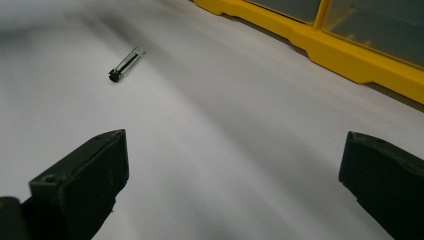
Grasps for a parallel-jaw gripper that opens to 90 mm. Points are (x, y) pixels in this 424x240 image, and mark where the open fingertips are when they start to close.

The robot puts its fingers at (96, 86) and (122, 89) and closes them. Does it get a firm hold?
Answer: No

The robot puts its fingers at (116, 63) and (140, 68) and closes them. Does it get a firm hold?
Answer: Yes

